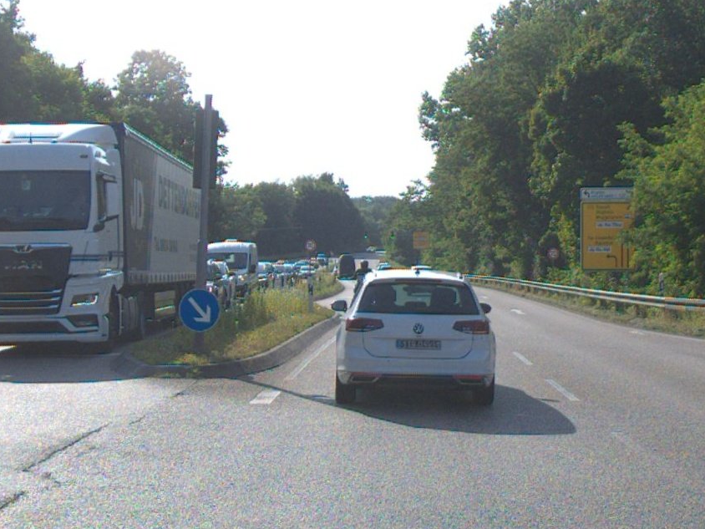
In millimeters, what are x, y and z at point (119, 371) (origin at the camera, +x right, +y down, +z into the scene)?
(-3215, 1404, 18737)

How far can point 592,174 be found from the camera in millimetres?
69382

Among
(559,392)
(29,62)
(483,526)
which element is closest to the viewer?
(483,526)

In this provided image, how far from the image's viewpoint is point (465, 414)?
1381 centimetres

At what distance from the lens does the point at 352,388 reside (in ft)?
46.6

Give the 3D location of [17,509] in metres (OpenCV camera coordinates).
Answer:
(-2.06, 1.44, 8.43)

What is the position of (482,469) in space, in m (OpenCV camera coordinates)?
(0.98, 1.48, 10.18)

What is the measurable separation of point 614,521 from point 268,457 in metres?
3.44

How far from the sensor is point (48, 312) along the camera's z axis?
22660 millimetres

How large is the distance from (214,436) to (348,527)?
4286 millimetres

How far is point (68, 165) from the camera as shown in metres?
22.9

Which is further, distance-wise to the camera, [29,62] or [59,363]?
[29,62]

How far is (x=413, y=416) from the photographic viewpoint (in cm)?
1369

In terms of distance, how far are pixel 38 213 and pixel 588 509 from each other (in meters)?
15.9

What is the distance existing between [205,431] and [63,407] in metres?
2.95

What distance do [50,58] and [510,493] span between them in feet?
203

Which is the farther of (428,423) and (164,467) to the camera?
(428,423)

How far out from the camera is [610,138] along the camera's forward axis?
230 ft

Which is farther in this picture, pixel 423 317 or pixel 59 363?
pixel 59 363

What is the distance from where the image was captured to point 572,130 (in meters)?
71.3

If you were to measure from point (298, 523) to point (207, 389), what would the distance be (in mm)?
8258

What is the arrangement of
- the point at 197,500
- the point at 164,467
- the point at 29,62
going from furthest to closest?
the point at 29,62 → the point at 164,467 → the point at 197,500

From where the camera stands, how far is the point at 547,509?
28.1 feet
